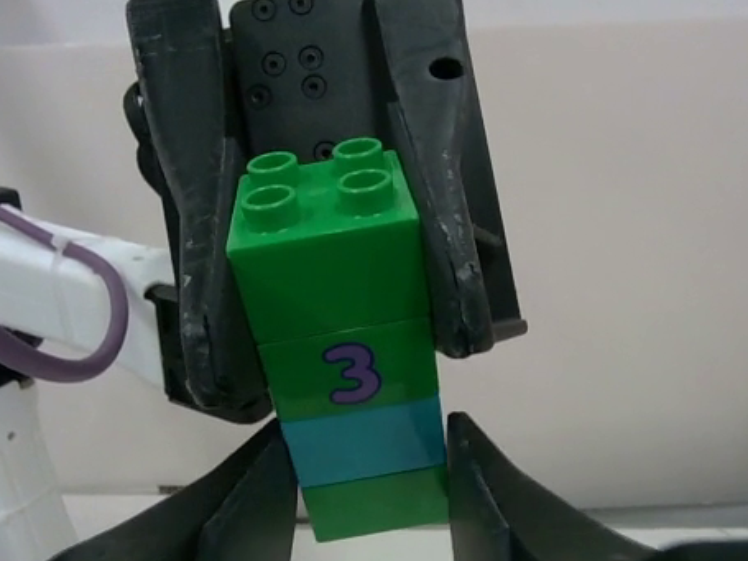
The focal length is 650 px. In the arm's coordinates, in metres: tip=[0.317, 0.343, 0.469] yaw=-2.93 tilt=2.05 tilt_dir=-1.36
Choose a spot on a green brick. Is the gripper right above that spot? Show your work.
Green brick: at (323, 244)
Spot straight below the gripper: (375, 427)
Offset right in the picture ≈ -0.006 m
Offset up in the picture ≈ -0.028 m, after correcting for the viewing angle (in raw pixels, the point is above the landing spot)
Picture right, in the arm's axes = (cos(yaw), sin(yaw)) = (cos(-2.93), sin(-2.93)) = (-0.978, -0.210)
Picture up, in the arm's axes = (-sin(yaw), cos(yaw)) = (0.210, -0.978)
Move = offset right × picture right + offset up × picture up = -0.006 × (-0.978, -0.210) + (-0.028) × (0.210, -0.978) = (0.000, 0.029) m
Goal = tip + move = (0.317, 0.343) + (0.000, 0.029) = (0.317, 0.372) m
Distance to move = √(0.000² + 0.029²) = 0.029 m
Lined up (within 0.02 m)? 0.029 ≥ 0.02, so no
